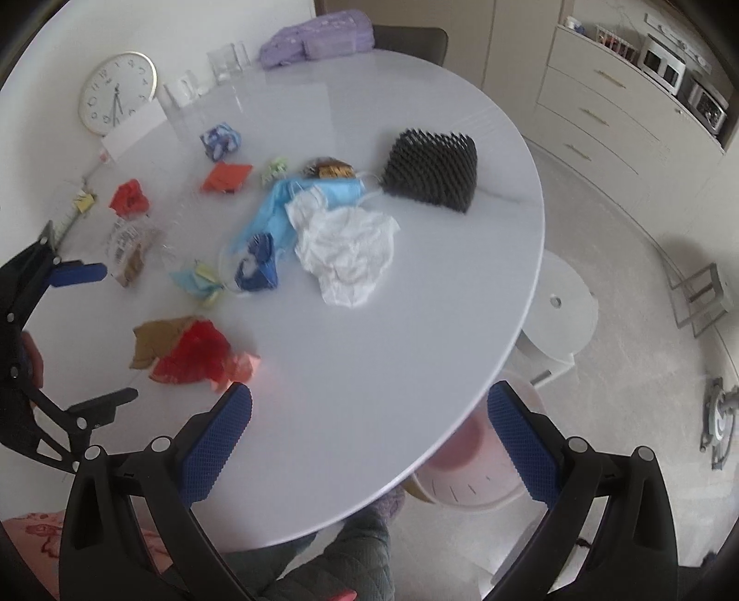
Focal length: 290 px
1. Pick the nearer of the spot at pixel (x=291, y=386) and the spot at pixel (x=328, y=174).
the spot at pixel (x=291, y=386)
2. how much behind the spot at pixel (x=271, y=405) is the spot at pixel (x=456, y=88)
(Unit: inches) Round it. Write numbers in words.
nine inches
3. Which one is closer to the lens, the spot at pixel (x=410, y=300) or the spot at pixel (x=596, y=242), in this image?
the spot at pixel (x=410, y=300)
4. Depth to the spot at pixel (x=275, y=235), please. (Unit: inches) Round it. Write numbers in words.
ten inches
